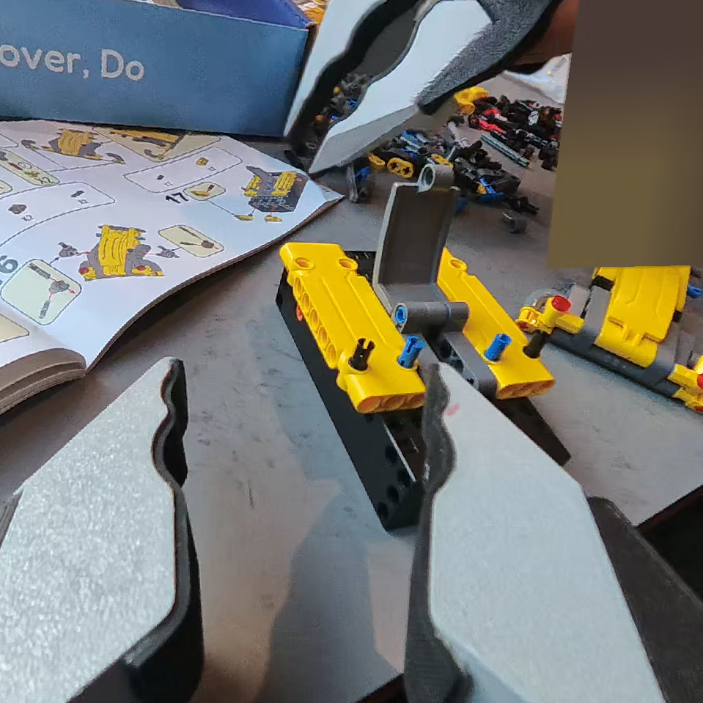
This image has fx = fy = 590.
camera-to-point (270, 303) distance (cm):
23.2
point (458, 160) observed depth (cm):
38.7
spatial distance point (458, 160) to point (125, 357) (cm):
26.9
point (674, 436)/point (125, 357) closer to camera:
point (125, 357)
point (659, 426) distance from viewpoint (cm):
24.8
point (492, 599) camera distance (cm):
7.3
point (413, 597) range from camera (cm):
7.3
